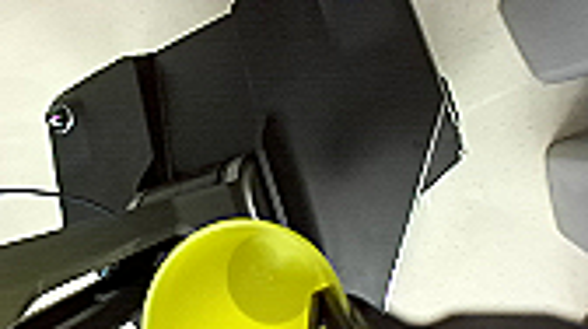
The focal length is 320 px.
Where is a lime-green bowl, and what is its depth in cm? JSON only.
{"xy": [239, 281], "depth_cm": 17.7}
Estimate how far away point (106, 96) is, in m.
0.550
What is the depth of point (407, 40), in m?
0.394
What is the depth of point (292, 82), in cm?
43.2
